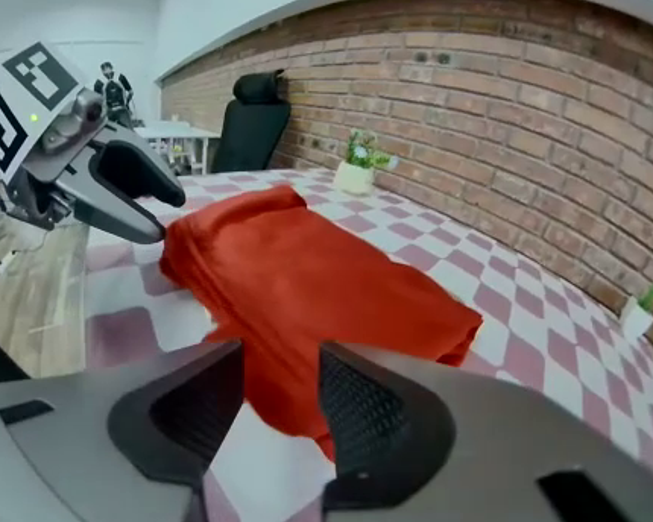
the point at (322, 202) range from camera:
53.8 cm
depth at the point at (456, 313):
25.5 cm
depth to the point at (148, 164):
17.0 cm
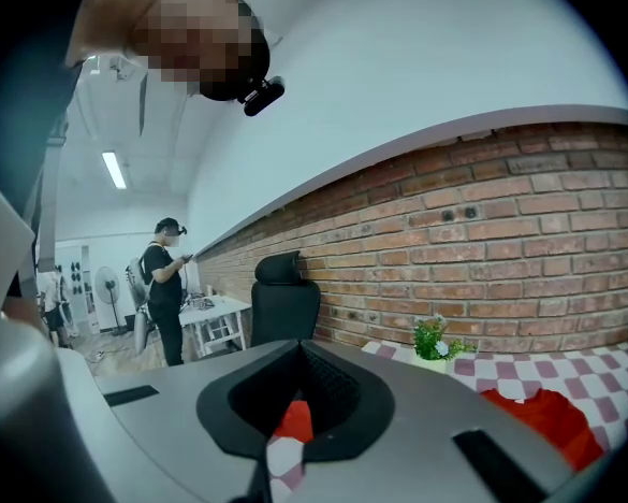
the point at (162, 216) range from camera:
286.1 cm
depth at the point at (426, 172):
45.3 cm
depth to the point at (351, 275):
67.3 cm
